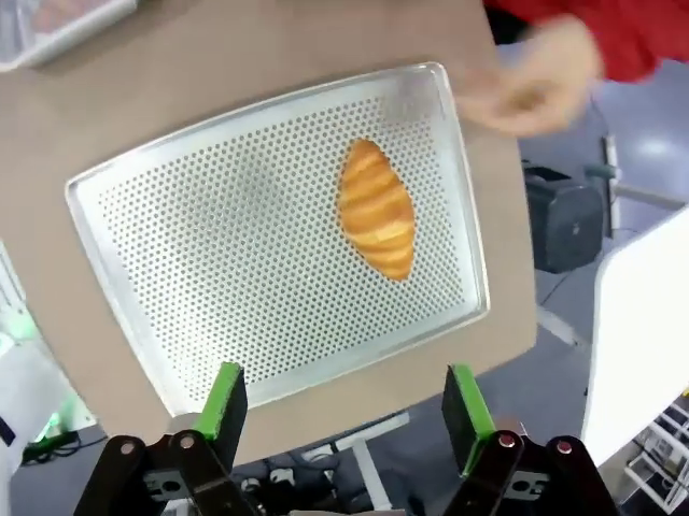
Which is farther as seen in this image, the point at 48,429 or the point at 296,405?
the point at 48,429

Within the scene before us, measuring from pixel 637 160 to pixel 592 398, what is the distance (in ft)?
5.50

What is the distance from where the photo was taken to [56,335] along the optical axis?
14.01 inches

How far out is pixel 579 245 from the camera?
1094 mm

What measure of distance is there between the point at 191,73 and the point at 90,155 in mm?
128

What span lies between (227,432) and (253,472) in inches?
69.41

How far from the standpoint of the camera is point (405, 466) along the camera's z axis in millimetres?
1800

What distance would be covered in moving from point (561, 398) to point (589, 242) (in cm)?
130.9

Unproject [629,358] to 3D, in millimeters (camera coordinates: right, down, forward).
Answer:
(571, 187, 624)

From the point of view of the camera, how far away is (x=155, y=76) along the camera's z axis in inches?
12.30

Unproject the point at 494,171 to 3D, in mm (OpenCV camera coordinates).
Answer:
(175, -111, 427)

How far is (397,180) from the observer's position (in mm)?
366

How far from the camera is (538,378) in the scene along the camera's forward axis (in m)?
1.85

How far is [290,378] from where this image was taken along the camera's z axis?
43.7cm

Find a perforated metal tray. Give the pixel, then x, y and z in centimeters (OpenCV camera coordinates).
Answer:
(215, 259), at (-13.1, -0.6, 37.9)

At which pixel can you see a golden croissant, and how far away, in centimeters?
(379, 209), 35.6 centimeters

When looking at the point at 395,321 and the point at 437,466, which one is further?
the point at 437,466

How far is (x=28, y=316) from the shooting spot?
17.92 inches

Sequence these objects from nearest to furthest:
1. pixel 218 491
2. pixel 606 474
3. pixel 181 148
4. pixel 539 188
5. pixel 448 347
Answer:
pixel 218 491, pixel 181 148, pixel 448 347, pixel 539 188, pixel 606 474
